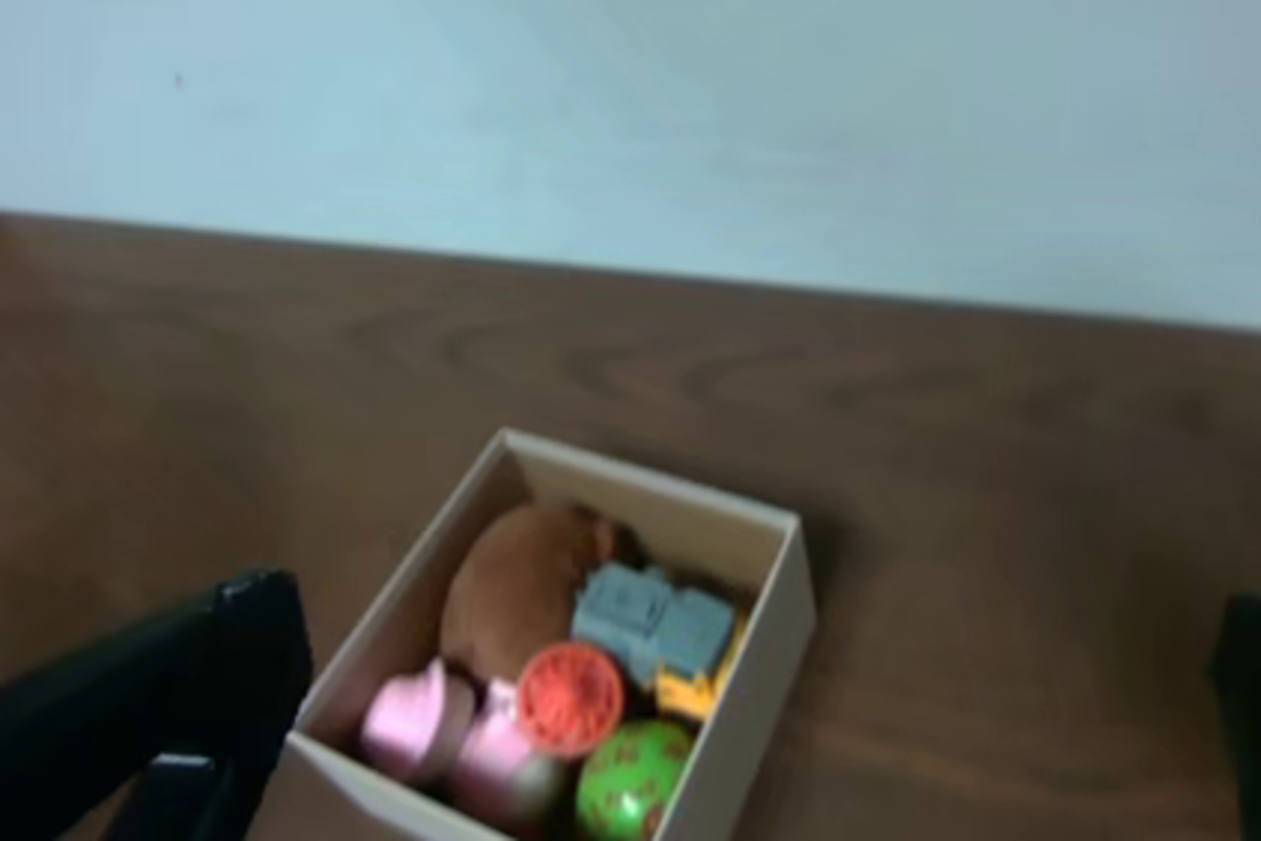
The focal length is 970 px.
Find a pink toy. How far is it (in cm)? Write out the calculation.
Pixel: (457, 750)
Opposite edges: (376, 696), (562, 785)
Size in the image = √((562 − 376)² + (785 − 696)²) = 206 px
Actual size ≈ 10.2 cm
Distance from the camera = focal length × actual size / size in the image = 970 × 10.2 / 206 = 48.0 cm
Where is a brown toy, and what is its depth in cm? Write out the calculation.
Pixel: (544, 544)
Opposite edges: (466, 668), (579, 507)
Size in the image = √((579 − 466)² + (668 − 507)²) = 197 px
Actual size ≈ 10.1 cm
Distance from the camera = focal length × actual size / size in the image = 970 × 10.1 / 197 = 49.7 cm
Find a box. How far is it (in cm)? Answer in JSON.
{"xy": [710, 532], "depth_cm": 53.2}
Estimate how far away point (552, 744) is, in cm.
46.0
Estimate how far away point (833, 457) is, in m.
0.640
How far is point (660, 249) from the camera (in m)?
0.766
